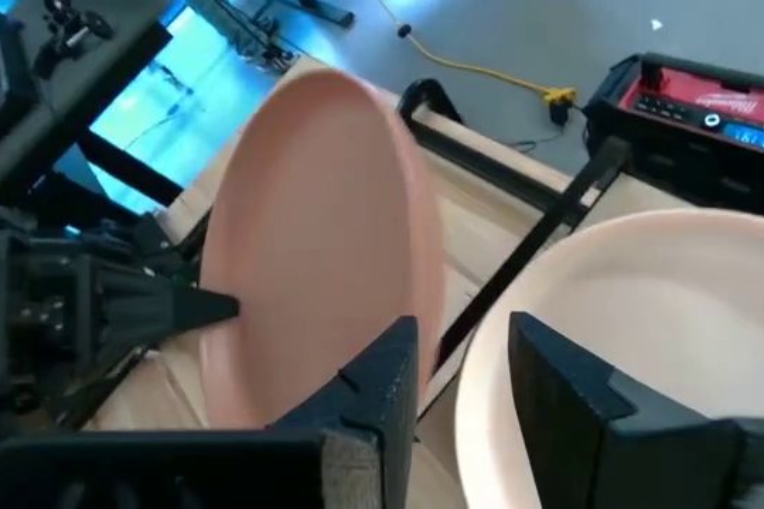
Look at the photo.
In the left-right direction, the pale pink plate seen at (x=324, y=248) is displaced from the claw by 0.057 m to the left.
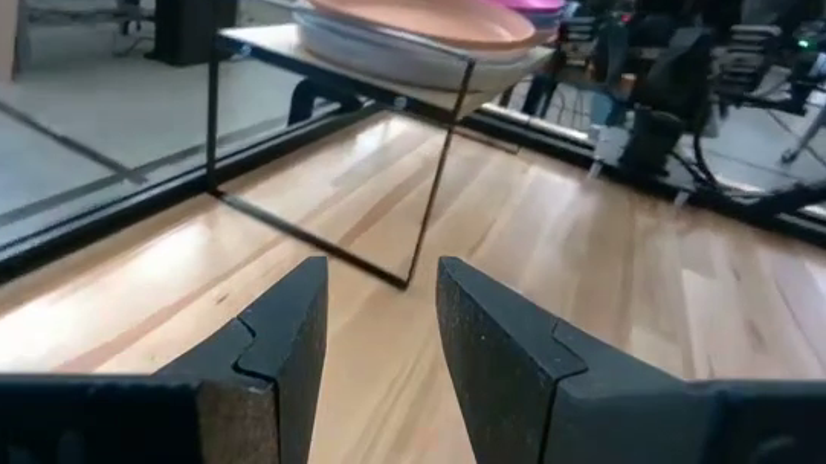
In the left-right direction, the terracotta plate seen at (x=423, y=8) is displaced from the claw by 0.062 m to the right.
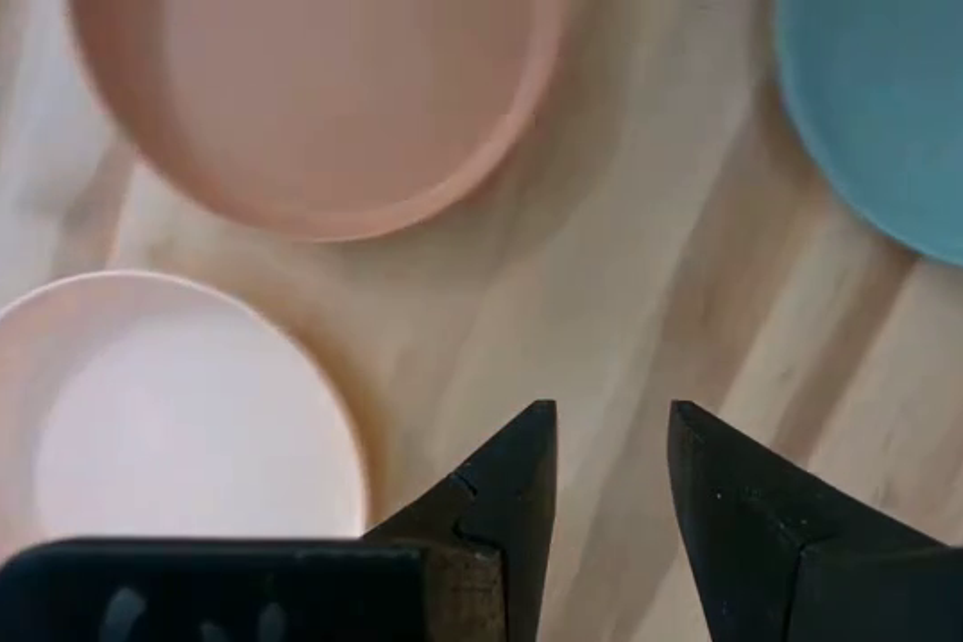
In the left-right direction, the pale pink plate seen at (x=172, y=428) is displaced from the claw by 0.188 m to the left.
